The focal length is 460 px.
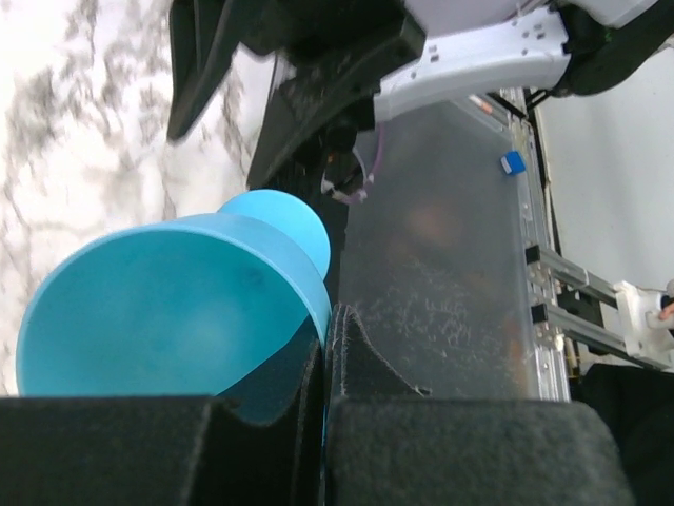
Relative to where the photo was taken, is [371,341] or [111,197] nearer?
[111,197]

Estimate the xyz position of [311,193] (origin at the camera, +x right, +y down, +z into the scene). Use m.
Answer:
(-0.030, -0.070, 0.542)

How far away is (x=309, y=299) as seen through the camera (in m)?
0.122

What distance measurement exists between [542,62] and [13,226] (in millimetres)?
489

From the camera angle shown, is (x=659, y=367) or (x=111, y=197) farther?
(x=659, y=367)

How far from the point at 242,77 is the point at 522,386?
1.911 ft

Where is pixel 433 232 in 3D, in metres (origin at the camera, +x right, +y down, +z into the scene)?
(0.142, -0.030, 0.668)

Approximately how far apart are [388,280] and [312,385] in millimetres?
504

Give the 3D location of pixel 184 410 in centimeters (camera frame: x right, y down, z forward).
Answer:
(-1.1, 1.1, 3.3)

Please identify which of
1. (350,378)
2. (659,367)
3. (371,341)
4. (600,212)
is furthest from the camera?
(600,212)

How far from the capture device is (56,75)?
427mm

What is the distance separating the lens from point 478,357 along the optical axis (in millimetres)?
636

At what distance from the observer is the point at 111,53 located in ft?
1.534

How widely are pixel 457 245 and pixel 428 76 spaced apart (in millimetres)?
315

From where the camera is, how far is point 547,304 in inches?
29.29

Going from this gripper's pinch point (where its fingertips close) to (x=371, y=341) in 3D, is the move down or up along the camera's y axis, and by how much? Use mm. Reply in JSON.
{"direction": "down", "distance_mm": 83}

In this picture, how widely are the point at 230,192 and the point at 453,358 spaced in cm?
35.8

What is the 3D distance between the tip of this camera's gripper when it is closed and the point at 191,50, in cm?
18.0

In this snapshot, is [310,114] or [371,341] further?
[371,341]

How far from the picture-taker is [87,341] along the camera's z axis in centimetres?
14.1

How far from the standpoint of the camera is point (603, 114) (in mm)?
2422

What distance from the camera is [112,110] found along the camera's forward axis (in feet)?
1.470

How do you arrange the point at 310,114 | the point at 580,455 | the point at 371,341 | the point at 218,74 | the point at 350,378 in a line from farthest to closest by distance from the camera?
the point at 371,341 > the point at 310,114 > the point at 218,74 > the point at 350,378 > the point at 580,455

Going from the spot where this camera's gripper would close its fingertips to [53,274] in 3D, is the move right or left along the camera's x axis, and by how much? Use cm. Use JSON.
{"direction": "left", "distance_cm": 7.1}

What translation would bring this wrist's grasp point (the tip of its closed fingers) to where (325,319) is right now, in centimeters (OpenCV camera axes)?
(-0.1, -0.2, -2.2)

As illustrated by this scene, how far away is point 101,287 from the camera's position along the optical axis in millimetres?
139

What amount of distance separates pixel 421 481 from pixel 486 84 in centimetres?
48.6
